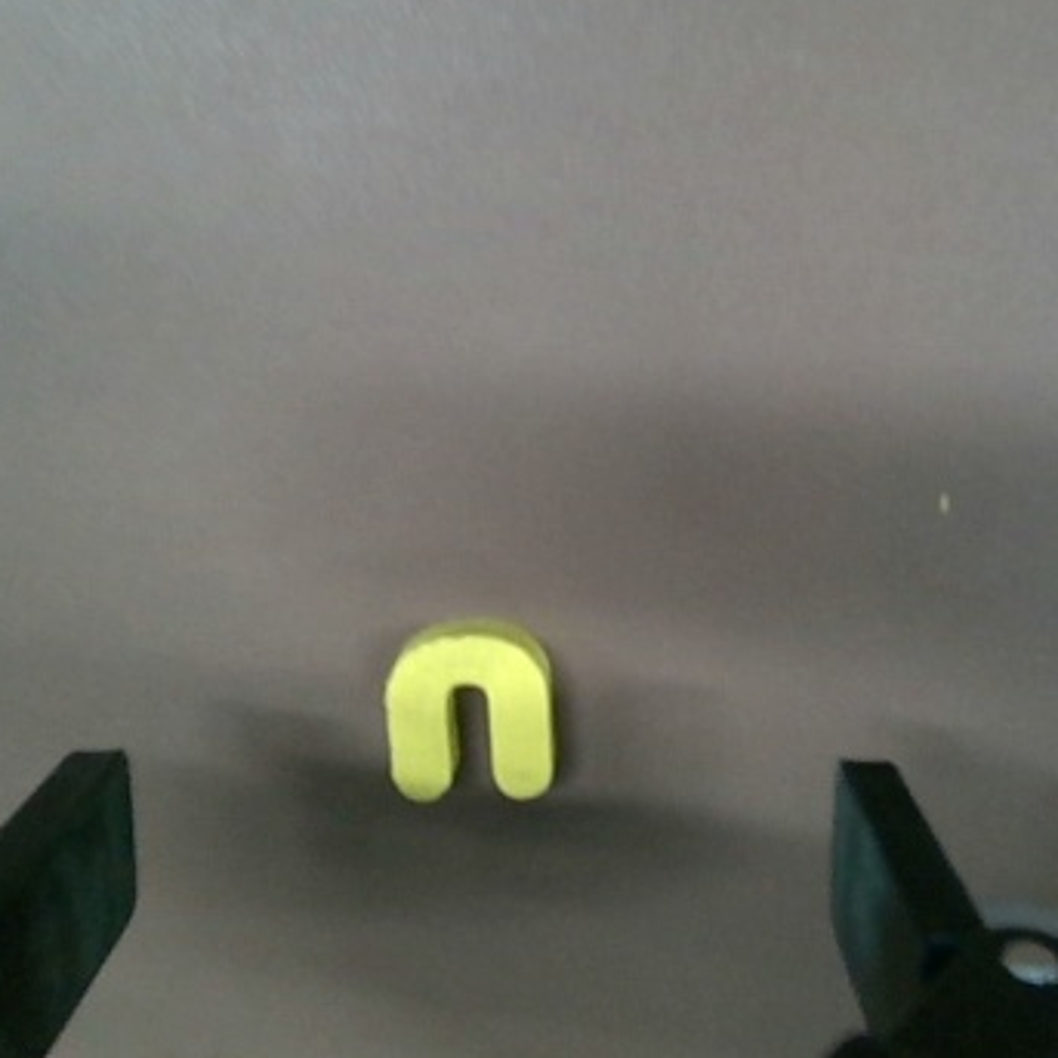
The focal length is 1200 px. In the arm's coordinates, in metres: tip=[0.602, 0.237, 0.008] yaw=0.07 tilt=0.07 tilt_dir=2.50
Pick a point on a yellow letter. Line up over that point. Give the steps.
Yellow letter: pixel (491, 658)
Where the gripper would land: (499, 767)
Offset right in the picture ≈ -0.001 m
Offset up in the picture ≈ 0.016 m
Picture right, in the arm's axes = (cos(yaw), sin(yaw)) = (cos(0.07), sin(0.07)) = (0.998, 0.070)
Picture up, in the arm's axes = (-sin(yaw), cos(yaw)) = (-0.070, 0.998)
Move = offset right × picture right + offset up × picture up = -0.001 × (0.998, 0.070) + 0.016 × (-0.070, 0.998) = (-0.002, 0.016) m
Target = tip + move = (0.602, 0.237) + (-0.002, 0.016) = (0.600, 0.253) m
Length of the move = √((-0.002)² + 0.016²) = 0.016 m
Lined up before the move (within 0.02 m)? 0.016 < 0.02, so yes
